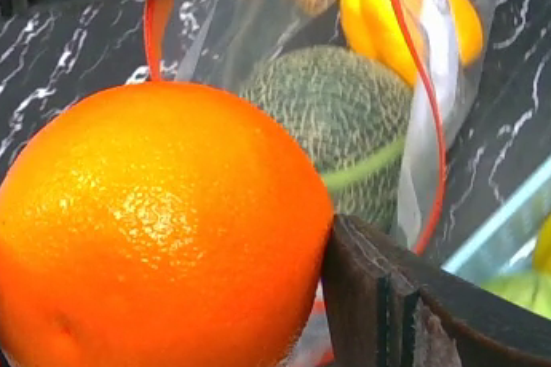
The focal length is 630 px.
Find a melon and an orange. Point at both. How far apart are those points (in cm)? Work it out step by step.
Melon: pixel (339, 101), depth ≈ 33.1 cm
Orange: pixel (158, 224), depth ≈ 11.1 cm
Offset in the image plane ≈ 9.0 cm
Depth offset = 33.1 - 11.1 = 22.0 cm
Total distance = sqrt(offset in the image plane^2 + depth offset^2) = sqrt(9.0^2 + 22.0^2) = 23.8 cm
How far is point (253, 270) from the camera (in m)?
0.11
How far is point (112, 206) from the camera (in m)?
0.11
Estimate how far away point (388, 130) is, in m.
0.33
